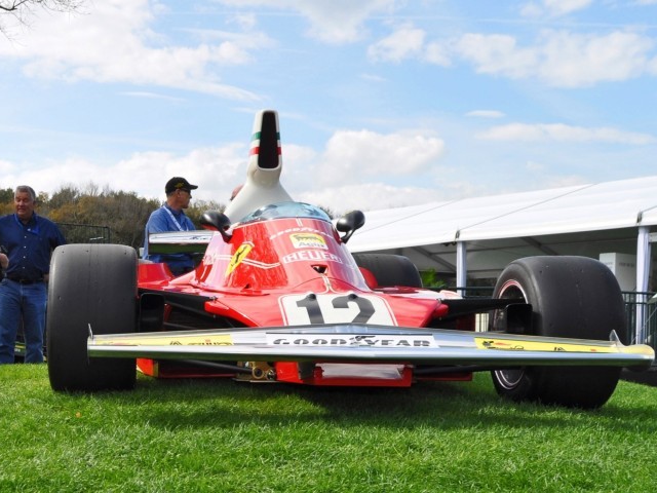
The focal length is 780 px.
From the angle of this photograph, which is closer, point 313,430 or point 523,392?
point 313,430

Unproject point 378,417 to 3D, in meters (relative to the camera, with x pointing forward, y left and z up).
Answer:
(3.97, -0.25, -0.87)

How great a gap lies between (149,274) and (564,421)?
3365mm

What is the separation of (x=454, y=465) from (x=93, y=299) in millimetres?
2241

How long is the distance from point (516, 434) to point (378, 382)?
2.25 feet

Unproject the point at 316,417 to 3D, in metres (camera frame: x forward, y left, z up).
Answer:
(3.92, 0.06, -0.86)

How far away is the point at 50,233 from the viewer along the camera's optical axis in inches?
288

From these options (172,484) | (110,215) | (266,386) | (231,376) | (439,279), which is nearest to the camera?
(172,484)

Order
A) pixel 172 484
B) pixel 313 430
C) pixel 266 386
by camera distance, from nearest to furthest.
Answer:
pixel 172 484 → pixel 313 430 → pixel 266 386

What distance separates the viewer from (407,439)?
3.39 m

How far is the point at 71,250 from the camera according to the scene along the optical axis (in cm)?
452

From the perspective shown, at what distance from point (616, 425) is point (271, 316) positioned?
1867 mm

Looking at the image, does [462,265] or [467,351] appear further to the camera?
[462,265]

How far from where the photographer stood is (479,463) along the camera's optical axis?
10.1 feet

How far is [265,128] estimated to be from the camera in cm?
668

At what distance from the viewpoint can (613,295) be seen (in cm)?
460

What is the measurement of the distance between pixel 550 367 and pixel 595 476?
1.43 metres

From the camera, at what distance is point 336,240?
541 cm

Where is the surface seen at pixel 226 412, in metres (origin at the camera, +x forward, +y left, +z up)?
(4.02, 0.53, -0.86)

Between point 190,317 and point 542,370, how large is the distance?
86.6 inches

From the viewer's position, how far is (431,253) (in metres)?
21.1

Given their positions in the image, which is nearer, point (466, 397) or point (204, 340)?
point (204, 340)

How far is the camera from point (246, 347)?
343 centimetres
